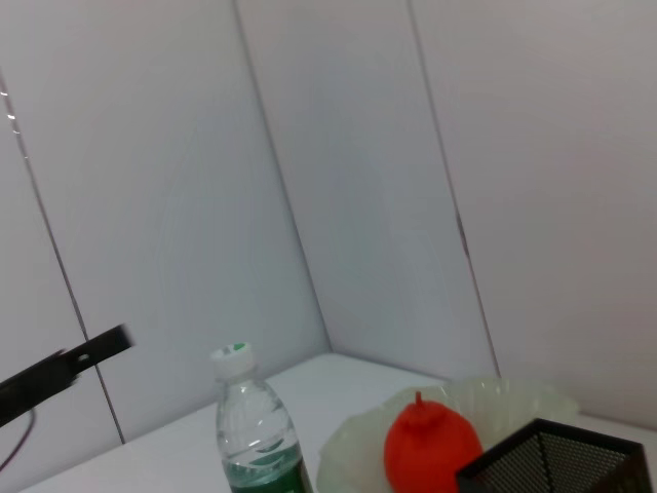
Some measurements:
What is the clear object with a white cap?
A plastic bottle

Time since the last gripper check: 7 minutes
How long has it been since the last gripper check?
7 minutes

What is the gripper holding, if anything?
Nothing that can be seen

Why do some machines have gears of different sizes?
Gears of different sizes let a machine trade speed for turning force, or the other way round.

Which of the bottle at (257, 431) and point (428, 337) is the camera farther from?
Point (428, 337)

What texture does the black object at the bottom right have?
A fine mesh

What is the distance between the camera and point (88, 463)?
831 millimetres

